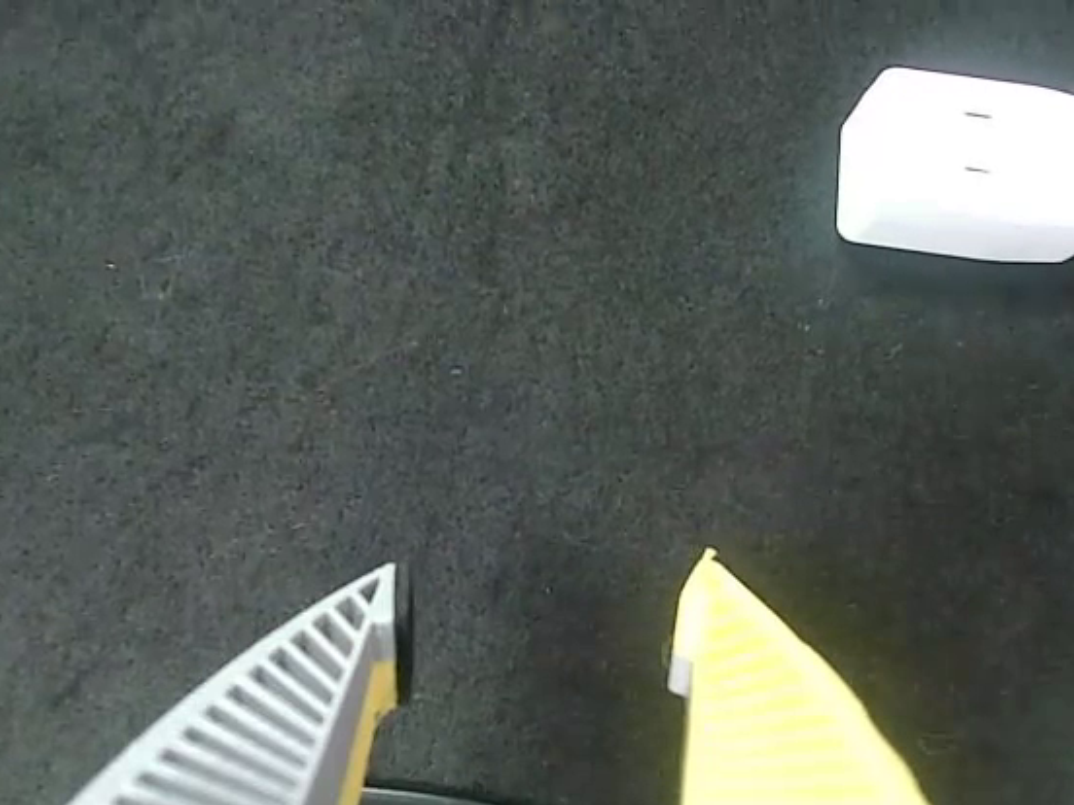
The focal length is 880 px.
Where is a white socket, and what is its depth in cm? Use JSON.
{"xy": [967, 164], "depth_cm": 16.7}
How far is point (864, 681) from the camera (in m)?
0.167
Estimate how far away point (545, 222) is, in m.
0.187
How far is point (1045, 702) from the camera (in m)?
0.166
